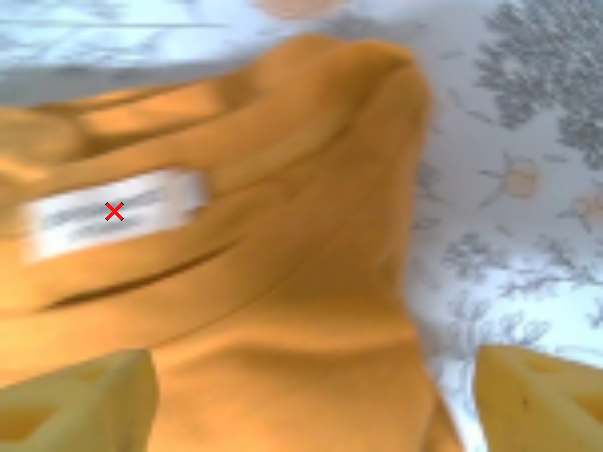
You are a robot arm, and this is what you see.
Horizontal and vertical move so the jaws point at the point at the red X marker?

Needs 0.052 m to the left and 0.015 m up to point at the point at the red X marker.

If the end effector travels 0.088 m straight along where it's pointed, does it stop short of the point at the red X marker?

no

